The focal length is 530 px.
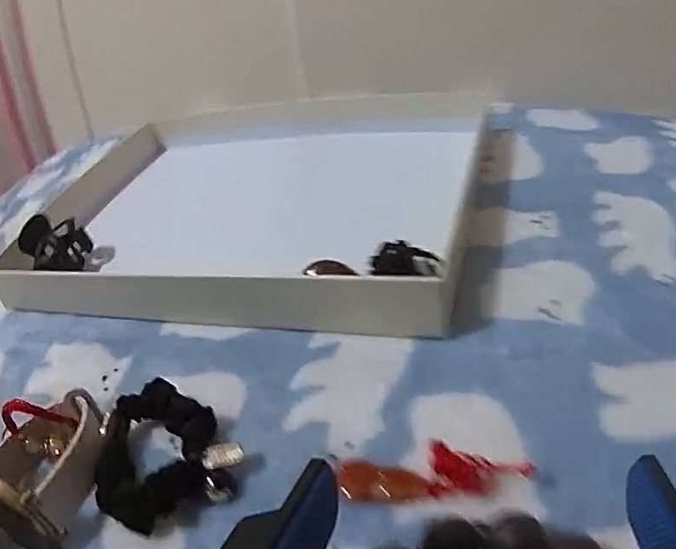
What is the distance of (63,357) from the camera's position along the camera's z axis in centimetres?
27.9

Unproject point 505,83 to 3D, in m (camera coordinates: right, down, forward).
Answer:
(0.150, -0.186, 0.463)

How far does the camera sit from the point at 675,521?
0.235 feet

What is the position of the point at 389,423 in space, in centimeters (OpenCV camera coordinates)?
(1.9, 5.8, 19.9)

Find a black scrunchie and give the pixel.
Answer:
(160, 465)

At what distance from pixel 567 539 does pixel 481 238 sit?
0.190 metres

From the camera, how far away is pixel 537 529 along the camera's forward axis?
135 mm

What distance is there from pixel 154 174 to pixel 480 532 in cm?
42.2

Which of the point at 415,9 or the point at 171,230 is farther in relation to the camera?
the point at 415,9

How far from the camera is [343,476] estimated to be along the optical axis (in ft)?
0.589

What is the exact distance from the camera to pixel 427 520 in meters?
0.162

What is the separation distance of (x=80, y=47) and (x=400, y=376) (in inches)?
23.44

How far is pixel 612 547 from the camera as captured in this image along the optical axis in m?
0.135

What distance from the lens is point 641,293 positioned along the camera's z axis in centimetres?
22.9

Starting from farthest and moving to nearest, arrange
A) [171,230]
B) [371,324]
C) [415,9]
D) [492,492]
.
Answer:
[415,9] > [171,230] > [371,324] > [492,492]

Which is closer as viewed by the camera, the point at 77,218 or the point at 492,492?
the point at 492,492

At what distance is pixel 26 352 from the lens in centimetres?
29.2

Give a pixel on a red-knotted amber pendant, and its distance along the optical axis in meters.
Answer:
[427, 478], 0.174 meters

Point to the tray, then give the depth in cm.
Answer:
(220, 301), 25.4 cm

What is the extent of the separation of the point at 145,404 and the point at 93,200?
28.2cm
